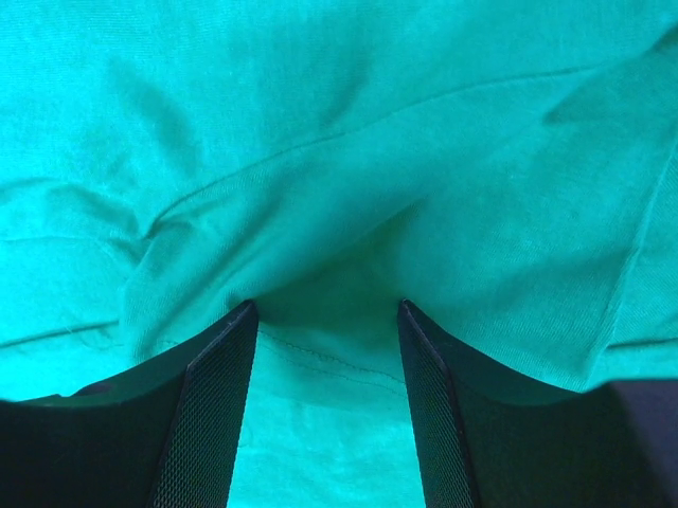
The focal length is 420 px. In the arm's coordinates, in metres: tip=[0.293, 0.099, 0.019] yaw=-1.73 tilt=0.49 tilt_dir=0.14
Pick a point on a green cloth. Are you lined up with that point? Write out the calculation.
Green cloth: at (325, 161)
Where the gripper would land: (325, 311)
Error right in the picture ≈ 0.001 m
Error up in the picture ≈ 0.054 m
Picture right, in the arm's axes = (cos(yaw), sin(yaw)) = (cos(-1.73), sin(-1.73)) = (-0.159, -0.987)
Picture up, in the arm's axes = (-sin(yaw), cos(yaw)) = (0.987, -0.159)
Move = error right × picture right + error up × picture up = 0.001 × (-0.159, -0.987) + 0.054 × (0.987, -0.159) = (0.053, -0.010) m
Target = tip + move = (0.293, 0.099) + (0.053, -0.010) = (0.346, 0.089) m
Distance to move = √(0.053² + (-0.010)²) = 0.054 m
Lined up (within 0.02 m)? 0.054 ≥ 0.02, so no
